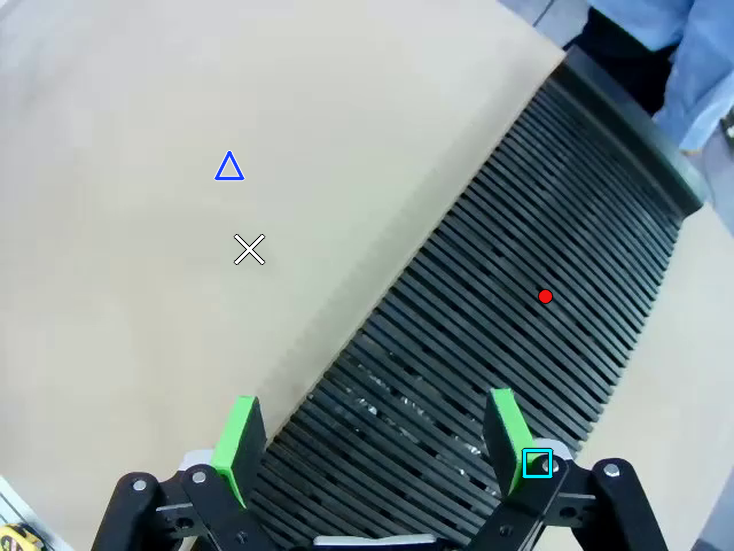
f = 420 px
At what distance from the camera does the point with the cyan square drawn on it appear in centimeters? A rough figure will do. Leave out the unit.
10
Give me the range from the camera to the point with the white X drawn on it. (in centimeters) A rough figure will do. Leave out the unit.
25
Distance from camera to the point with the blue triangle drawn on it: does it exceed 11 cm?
yes
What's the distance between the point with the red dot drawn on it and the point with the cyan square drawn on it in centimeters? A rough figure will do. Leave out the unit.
18
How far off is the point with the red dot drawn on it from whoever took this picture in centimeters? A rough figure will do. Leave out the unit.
25
